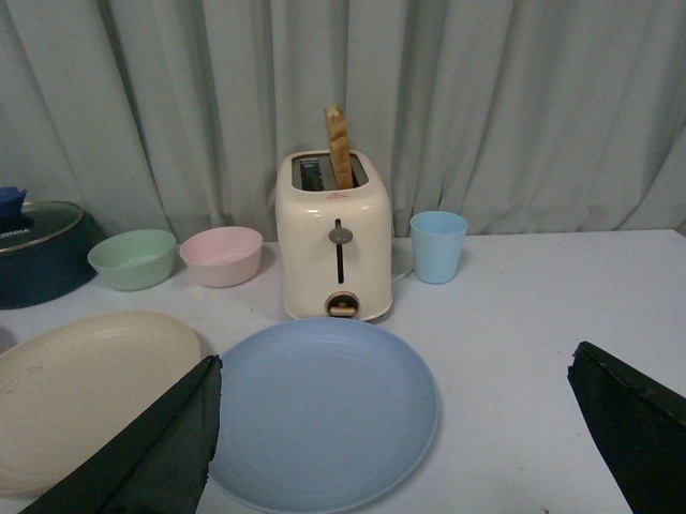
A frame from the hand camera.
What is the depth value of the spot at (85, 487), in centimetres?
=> 6.3 cm
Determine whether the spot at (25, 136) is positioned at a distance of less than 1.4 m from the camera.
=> yes
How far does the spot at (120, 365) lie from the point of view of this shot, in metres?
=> 0.466 m
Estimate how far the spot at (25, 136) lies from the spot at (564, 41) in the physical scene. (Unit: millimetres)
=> 746 mm
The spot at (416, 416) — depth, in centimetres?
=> 39.4 cm
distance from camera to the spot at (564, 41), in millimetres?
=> 551 mm
